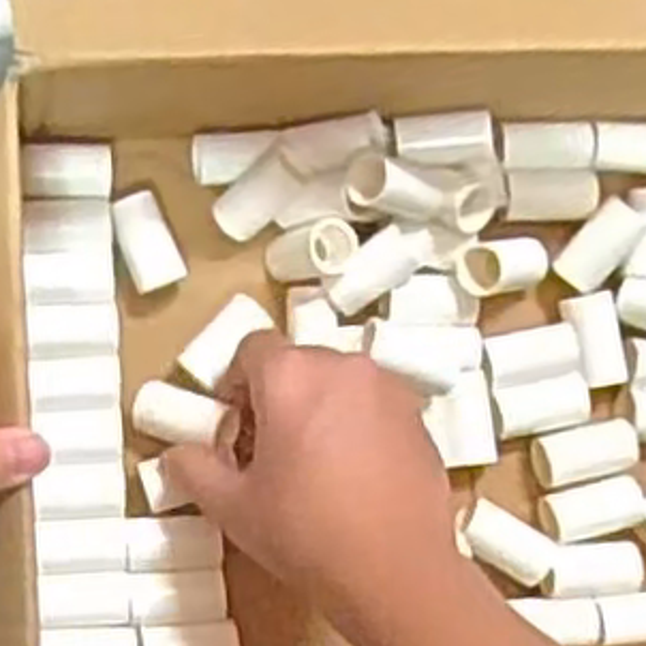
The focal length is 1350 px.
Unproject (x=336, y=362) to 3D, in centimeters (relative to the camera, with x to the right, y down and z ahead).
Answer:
(0.4, 1.2, 41.8)

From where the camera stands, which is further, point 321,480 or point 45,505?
point 45,505

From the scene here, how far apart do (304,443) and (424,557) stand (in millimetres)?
51

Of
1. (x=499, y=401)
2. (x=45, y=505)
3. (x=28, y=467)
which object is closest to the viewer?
(x=28, y=467)

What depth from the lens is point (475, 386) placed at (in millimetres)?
507

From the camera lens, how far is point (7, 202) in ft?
1.296

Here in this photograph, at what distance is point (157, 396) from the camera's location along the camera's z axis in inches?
18.65

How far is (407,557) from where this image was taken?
0.374 m

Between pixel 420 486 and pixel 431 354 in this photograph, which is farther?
pixel 431 354

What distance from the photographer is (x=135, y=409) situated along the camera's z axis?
47.5 centimetres

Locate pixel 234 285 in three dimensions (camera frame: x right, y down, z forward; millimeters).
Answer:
(-33, -14, 500)

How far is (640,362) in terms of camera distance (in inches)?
20.65

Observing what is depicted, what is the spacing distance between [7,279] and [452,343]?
0.172m

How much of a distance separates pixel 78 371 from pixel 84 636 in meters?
0.094

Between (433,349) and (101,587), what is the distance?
0.474 ft

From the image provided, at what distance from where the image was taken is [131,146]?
0.494 metres

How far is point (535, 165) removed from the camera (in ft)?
1.697

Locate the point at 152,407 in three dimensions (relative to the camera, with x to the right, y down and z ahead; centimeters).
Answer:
(-6.0, 3.0, 47.4)

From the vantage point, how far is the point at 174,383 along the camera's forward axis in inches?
18.94

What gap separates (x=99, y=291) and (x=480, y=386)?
0.144m

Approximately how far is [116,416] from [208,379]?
36 mm

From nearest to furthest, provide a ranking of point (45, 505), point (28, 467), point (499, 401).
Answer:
point (28, 467) < point (45, 505) < point (499, 401)

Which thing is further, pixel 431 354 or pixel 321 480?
pixel 431 354
